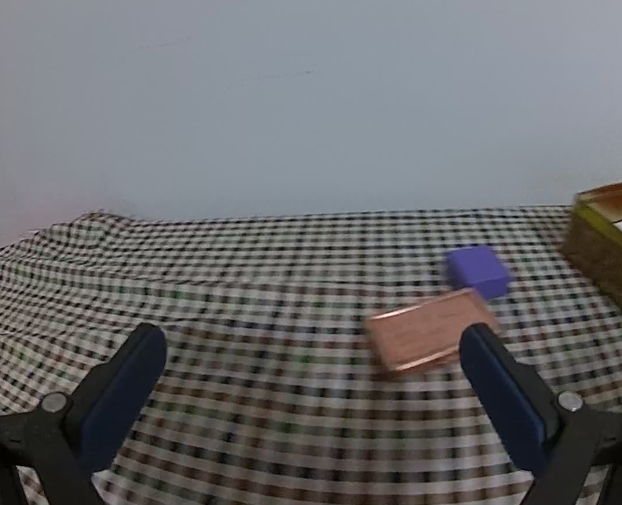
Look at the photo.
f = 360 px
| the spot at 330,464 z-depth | 0.153m |
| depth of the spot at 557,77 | 0.256m |
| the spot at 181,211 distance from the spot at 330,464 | 0.314m |
